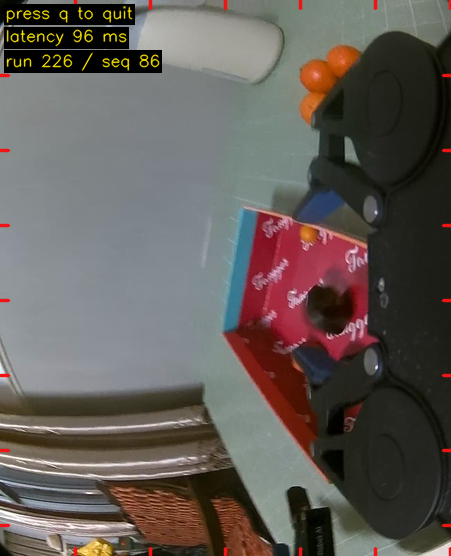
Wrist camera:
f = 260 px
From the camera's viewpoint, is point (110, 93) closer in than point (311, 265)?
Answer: nope
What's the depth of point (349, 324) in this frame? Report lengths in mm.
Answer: ~211 mm
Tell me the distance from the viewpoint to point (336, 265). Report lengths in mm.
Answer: ~229 mm
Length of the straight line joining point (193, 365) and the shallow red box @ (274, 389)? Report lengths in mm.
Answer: ~437 mm
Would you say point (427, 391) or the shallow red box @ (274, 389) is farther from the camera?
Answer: the shallow red box @ (274, 389)
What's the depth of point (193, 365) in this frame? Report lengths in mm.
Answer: ~643 mm
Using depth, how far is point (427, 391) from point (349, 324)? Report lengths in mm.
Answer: ~186 mm
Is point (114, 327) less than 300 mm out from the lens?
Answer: nope
